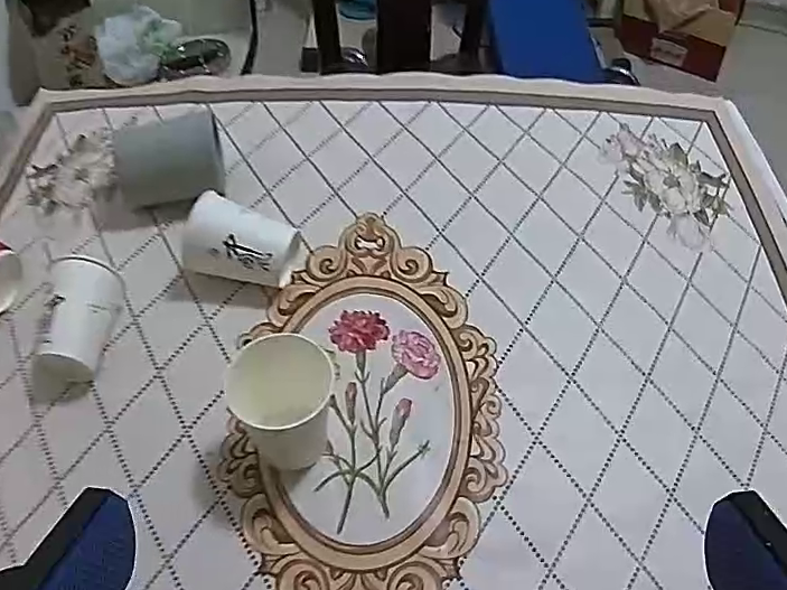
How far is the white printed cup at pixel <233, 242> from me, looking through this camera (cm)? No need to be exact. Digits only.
56

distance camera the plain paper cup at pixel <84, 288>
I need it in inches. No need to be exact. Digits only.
20

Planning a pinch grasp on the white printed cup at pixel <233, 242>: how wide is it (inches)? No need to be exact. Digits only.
2

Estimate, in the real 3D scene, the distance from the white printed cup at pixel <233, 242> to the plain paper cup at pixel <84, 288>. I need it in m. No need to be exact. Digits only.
0.13

